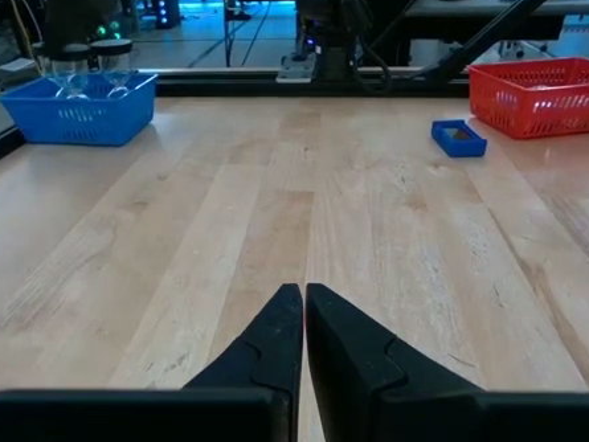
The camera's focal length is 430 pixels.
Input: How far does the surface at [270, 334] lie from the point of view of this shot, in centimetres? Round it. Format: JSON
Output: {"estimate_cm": 8}
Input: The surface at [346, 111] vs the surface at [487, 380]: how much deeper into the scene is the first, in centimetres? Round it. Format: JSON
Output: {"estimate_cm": 34}
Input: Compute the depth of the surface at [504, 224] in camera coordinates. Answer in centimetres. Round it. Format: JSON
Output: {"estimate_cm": 34}
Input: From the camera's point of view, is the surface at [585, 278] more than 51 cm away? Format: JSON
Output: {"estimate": false}
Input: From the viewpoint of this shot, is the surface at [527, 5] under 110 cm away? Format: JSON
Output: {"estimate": true}
